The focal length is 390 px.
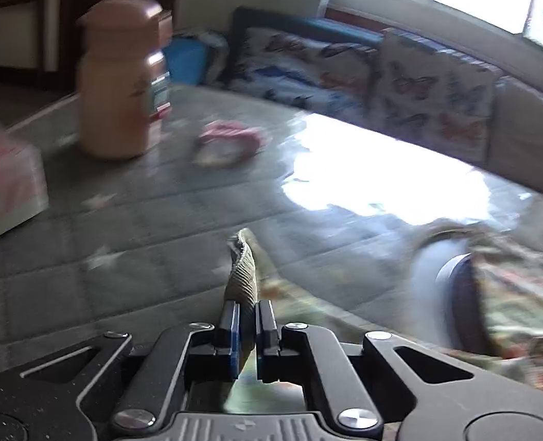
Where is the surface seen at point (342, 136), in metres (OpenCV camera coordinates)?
(0.102, -0.119, 0.531)

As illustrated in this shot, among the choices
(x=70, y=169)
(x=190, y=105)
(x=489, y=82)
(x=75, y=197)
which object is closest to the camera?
(x=75, y=197)

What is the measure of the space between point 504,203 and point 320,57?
137.5 cm

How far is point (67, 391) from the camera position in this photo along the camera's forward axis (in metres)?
0.062

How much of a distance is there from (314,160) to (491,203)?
258 mm

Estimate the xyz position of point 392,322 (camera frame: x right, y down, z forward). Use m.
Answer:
(0.087, 0.073, 0.257)

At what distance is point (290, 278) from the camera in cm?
27.4

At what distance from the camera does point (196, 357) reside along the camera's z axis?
0.310 ft

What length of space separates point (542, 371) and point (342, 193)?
0.263 m

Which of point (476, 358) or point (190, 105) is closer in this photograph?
point (476, 358)

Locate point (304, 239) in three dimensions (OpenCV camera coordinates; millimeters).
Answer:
(28, 15, 317)

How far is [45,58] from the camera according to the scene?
2.144 metres

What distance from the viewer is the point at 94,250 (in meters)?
0.254

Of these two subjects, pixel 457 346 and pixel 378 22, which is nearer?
pixel 457 346

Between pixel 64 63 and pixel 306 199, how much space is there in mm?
2511

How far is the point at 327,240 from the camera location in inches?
12.66

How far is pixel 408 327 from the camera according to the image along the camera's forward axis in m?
0.258

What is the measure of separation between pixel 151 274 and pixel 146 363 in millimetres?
176

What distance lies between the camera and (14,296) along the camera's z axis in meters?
0.202

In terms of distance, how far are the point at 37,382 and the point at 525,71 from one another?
9.705 ft

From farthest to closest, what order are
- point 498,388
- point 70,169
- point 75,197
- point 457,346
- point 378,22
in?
point 378,22, point 70,169, point 75,197, point 457,346, point 498,388

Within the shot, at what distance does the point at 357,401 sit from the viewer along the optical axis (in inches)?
2.64

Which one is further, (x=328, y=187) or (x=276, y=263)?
(x=328, y=187)
